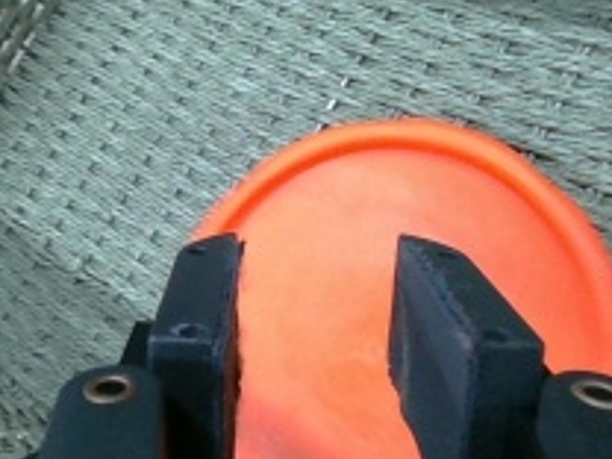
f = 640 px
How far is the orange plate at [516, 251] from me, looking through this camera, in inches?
7.7 in
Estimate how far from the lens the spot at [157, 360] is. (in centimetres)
7.3 cm
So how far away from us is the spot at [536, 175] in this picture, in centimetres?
19.4 cm
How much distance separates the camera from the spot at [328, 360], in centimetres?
20.7 cm
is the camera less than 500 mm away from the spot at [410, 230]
Yep
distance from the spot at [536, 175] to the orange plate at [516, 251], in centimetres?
2.3 cm
